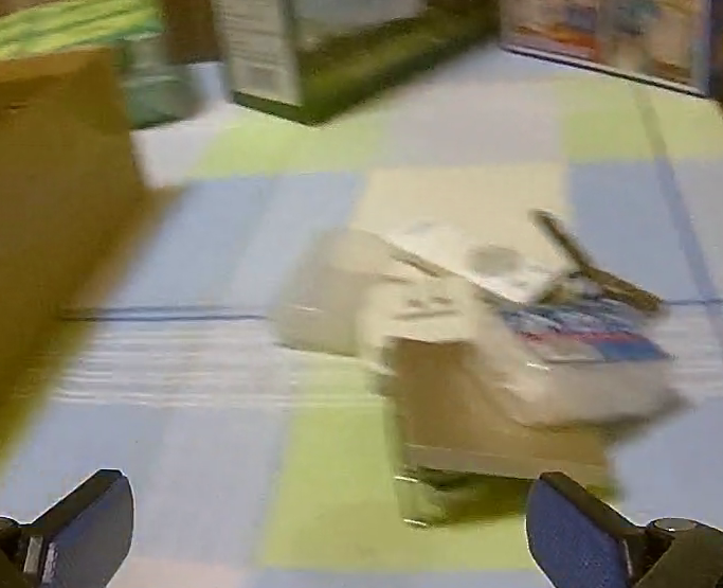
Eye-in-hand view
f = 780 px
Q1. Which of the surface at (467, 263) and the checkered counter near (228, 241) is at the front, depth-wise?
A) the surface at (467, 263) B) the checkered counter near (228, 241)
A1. A) the surface at (467, 263)

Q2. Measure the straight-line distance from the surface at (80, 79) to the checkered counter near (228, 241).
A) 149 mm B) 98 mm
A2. A) 149 mm

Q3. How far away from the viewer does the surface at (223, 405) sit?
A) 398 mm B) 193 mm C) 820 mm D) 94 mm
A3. A) 398 mm

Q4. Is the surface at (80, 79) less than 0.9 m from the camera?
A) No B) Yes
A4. B) Yes

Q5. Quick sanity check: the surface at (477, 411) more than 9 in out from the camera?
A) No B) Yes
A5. B) Yes

